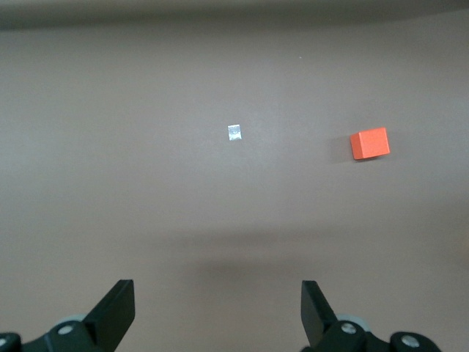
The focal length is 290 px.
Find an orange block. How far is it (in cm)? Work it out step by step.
Position in the image: (370, 143)
Opposite edges: (367, 130), (372, 156)
Span in the image = √((372 - 367)² + (156 - 130)²) = 26 px
Real span ≈ 5.0 cm
Depth = focal length × real span / span in the image = 290 × 5.0 / 26 = 55.8 cm
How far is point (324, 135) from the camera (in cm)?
55.9
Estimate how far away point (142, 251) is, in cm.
58.2
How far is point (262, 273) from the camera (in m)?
0.574
